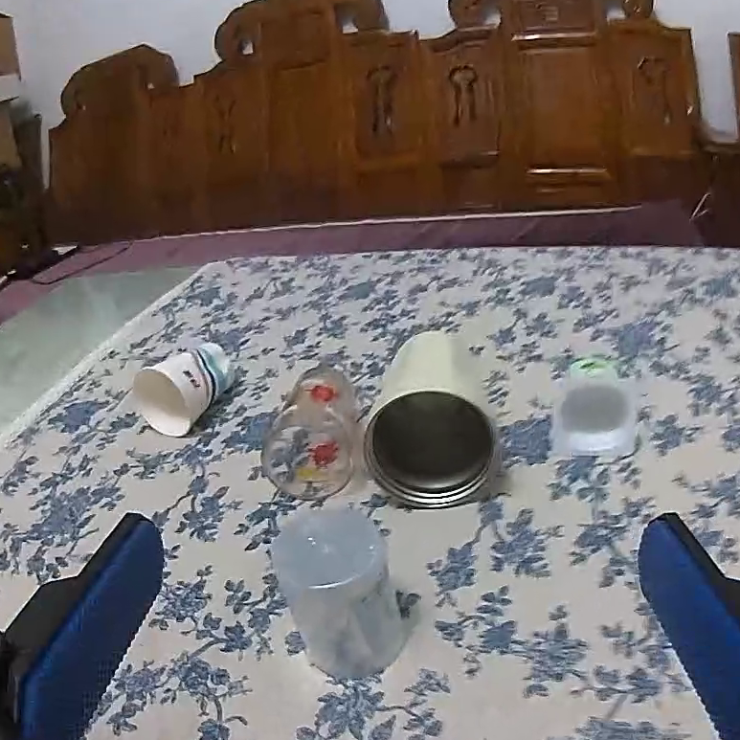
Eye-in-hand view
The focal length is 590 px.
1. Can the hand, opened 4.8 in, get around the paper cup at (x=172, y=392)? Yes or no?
Yes
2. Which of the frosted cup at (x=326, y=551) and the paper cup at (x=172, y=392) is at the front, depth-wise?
frosted cup
